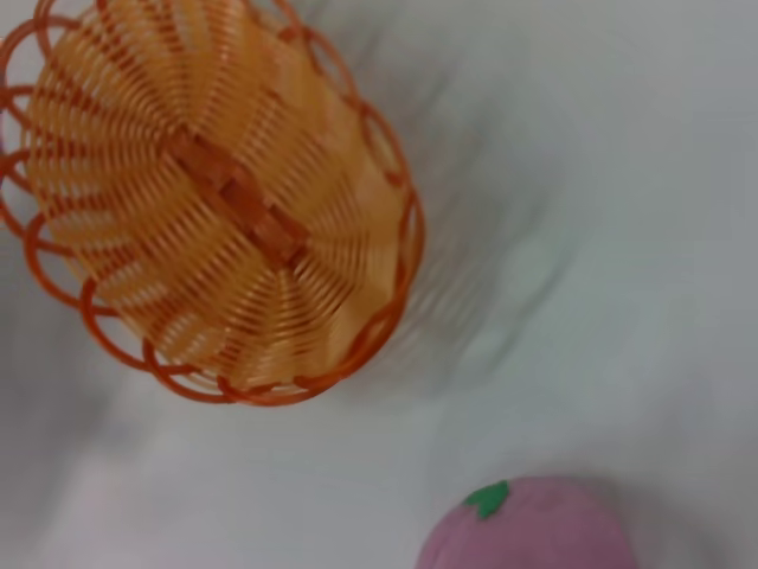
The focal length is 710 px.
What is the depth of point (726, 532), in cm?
21.3
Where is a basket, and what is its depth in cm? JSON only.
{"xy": [219, 196], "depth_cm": 27.2}
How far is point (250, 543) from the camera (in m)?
0.254
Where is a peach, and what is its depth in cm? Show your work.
Location: (527, 531)
Opposite edges: (439, 522), (620, 522)
Apparent size = 620 - 439 = 181 px
Real size ≈ 5.0 cm
Distance from the camera = focal length * real size / apparent size = 710 * 5.0 / 181 = 19.6 cm
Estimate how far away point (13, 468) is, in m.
0.286
